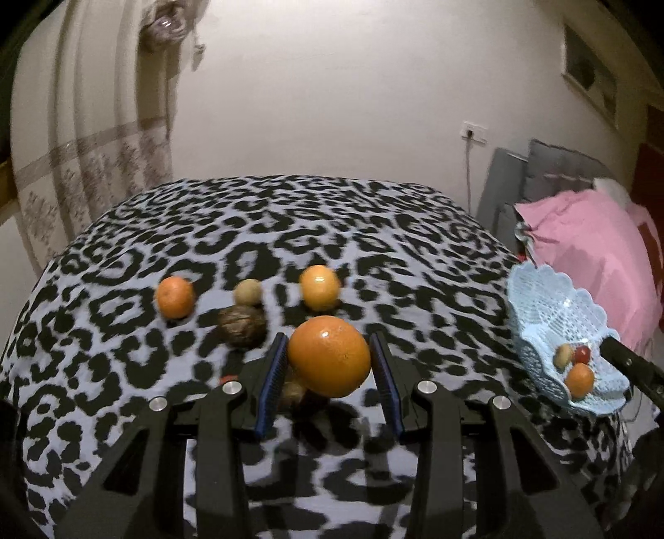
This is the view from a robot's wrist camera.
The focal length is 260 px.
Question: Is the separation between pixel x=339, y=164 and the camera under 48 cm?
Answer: No.

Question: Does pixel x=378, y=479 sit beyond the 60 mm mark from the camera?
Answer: Yes.

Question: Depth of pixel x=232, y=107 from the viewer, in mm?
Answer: About 921 mm.

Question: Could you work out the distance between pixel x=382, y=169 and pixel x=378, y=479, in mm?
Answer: About 1240 mm.

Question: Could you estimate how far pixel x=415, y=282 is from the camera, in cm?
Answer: About 28.4 cm.

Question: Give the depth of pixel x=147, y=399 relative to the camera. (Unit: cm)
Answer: About 14.3 cm.

